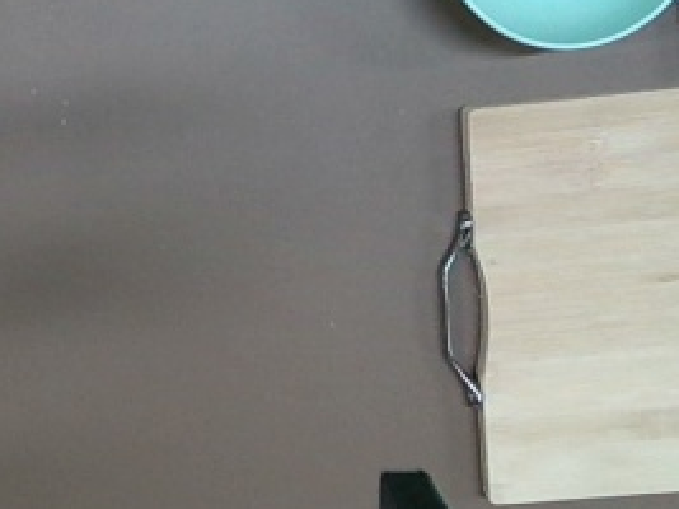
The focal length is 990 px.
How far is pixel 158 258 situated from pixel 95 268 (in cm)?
3.8

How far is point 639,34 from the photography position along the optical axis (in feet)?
1.88

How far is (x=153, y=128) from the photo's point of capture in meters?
0.55

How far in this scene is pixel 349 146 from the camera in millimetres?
568

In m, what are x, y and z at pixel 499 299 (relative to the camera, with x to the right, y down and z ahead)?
(0.088, 0.023, 0.592)

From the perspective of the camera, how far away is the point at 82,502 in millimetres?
605

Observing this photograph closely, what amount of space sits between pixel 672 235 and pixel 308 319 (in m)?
0.21

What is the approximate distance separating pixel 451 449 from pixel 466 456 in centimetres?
1.0

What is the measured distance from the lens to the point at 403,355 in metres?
0.60

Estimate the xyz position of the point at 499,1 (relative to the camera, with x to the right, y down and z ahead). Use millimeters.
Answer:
(84, -134, 530)

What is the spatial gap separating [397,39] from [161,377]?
24.1cm

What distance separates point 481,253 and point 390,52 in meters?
0.12

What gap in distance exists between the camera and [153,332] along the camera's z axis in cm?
58.1

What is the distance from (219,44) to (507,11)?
0.506ft

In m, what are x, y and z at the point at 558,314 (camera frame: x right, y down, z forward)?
(0.121, 0.032, 0.598)

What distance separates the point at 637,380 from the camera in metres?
0.61

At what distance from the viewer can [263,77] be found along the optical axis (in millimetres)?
551

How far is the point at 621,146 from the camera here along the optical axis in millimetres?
576
